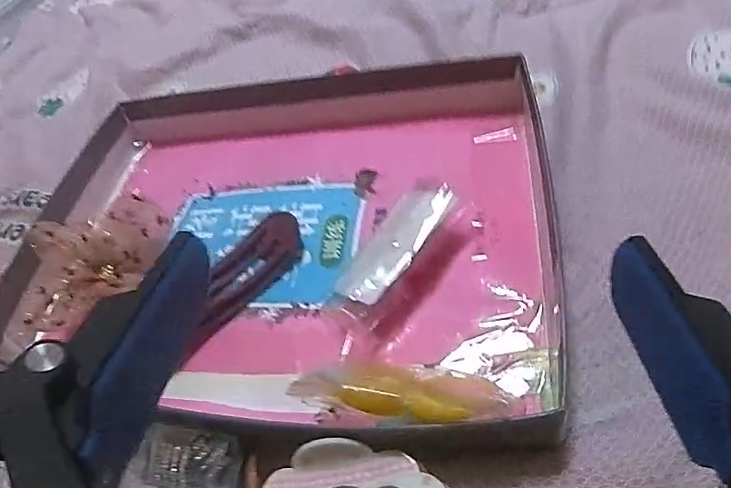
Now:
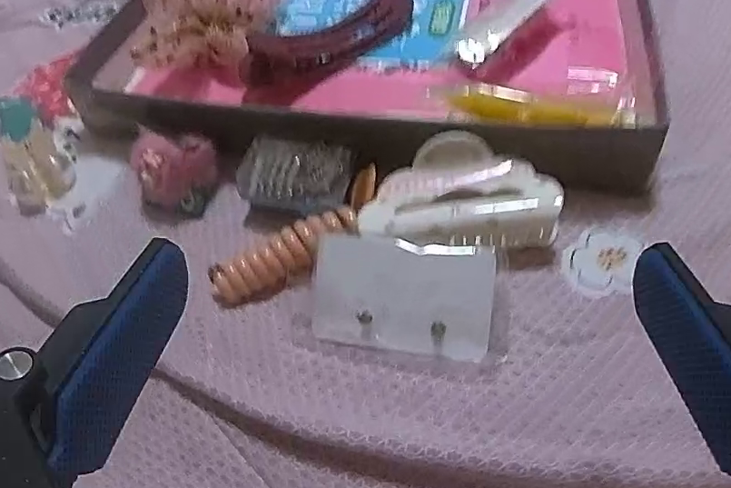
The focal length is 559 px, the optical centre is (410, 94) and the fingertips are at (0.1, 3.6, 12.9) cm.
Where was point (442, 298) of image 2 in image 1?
out of view
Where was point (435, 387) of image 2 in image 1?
out of view
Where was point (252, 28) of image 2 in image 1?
[142, 272]
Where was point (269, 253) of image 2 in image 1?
out of view
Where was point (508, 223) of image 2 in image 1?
out of view
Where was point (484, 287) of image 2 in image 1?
out of view
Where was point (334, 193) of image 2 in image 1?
[225, 481]
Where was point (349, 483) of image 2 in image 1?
out of view
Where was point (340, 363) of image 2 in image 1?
out of view
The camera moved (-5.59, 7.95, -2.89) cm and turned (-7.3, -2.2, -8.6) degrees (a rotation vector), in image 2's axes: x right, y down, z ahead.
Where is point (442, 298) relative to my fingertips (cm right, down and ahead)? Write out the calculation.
Same point in image 1: out of view, so can't triangulate
Depth ~ 18.2 cm
Right of the camera ~ 1.1 cm
Down from the camera ~ 7.0 cm
From the fingertips = (right, down, depth) - fingertips = (1.1, 7.0, 18.2) - (0.1, 3.6, 12.9) = (1.0, 3.4, 5.3) cm
Would the fingertips close on that exact spot? no
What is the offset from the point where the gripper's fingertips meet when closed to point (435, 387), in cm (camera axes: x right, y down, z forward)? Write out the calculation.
Same point in image 1: out of view, so can't triangulate
Depth ~ 16.9 cm
Right of the camera ~ 0.8 cm
Down from the camera ~ 9.8 cm
From the fingertips = (right, down, depth) - fingertips = (0.8, 9.8, 16.9) - (0.1, 3.6, 12.9) = (0.7, 6.2, 4.0) cm
Would the fingertips close on that exact spot? no
